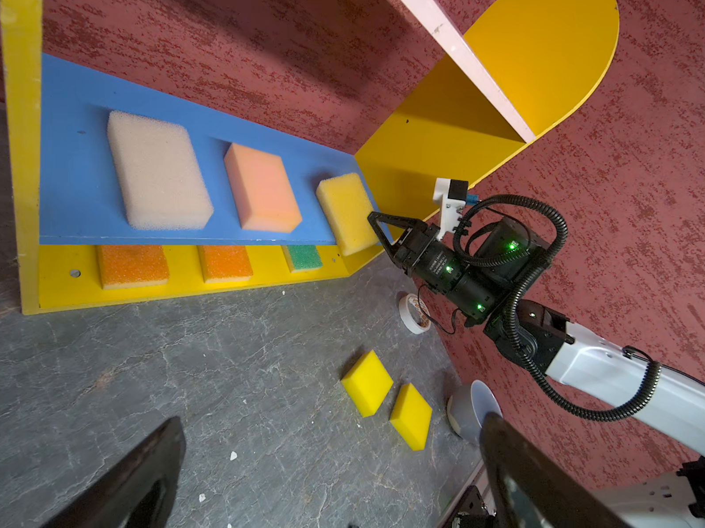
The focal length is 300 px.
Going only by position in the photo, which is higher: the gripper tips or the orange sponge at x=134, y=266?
the orange sponge at x=134, y=266
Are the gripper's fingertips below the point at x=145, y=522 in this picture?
no
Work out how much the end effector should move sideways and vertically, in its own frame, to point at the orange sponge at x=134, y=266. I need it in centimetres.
23.9 cm to the left, 8.0 cm down
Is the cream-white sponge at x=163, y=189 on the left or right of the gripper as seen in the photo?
left
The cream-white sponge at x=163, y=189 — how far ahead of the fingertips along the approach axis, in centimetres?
21.8 cm
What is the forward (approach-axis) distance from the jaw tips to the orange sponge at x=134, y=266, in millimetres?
265 mm
